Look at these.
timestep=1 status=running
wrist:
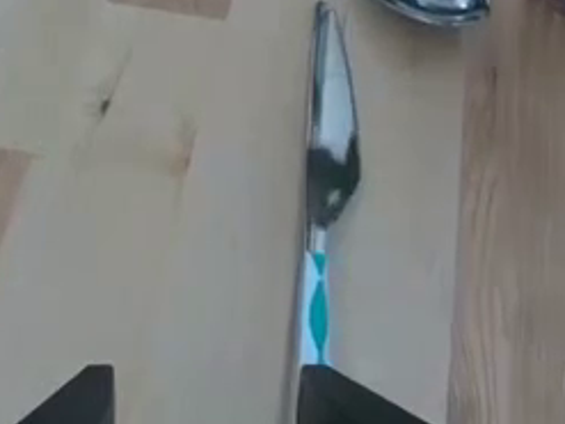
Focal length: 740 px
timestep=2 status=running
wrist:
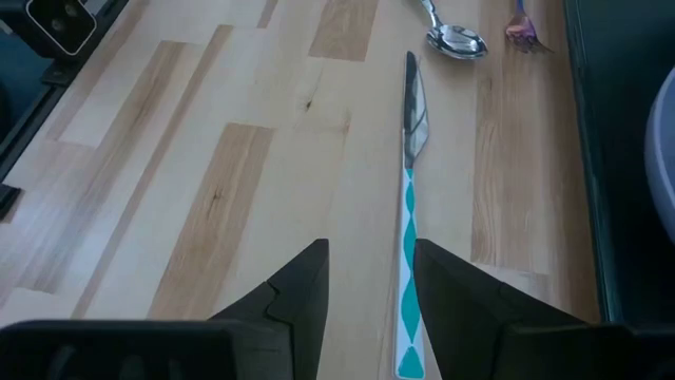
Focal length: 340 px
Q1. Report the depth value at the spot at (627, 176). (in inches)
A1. 8.0 in

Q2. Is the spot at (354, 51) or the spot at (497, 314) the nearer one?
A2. the spot at (497, 314)

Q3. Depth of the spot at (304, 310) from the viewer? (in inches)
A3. 2.6 in

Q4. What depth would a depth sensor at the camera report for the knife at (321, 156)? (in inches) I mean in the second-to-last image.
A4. 9.9 in

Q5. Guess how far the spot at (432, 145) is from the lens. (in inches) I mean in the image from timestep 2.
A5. 9.2 in

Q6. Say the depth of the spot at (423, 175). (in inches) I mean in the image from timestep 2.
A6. 8.8 in

